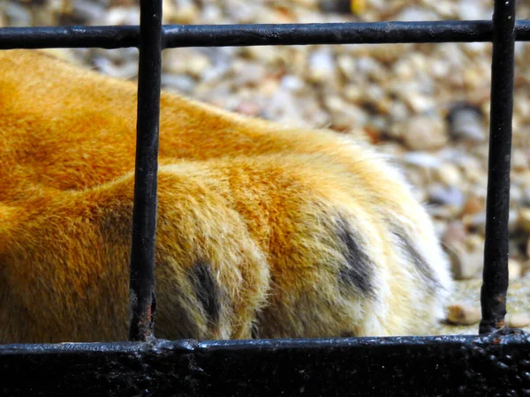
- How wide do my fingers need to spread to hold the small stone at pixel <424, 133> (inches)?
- 0.8 inches
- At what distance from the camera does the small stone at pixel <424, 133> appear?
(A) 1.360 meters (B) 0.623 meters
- B
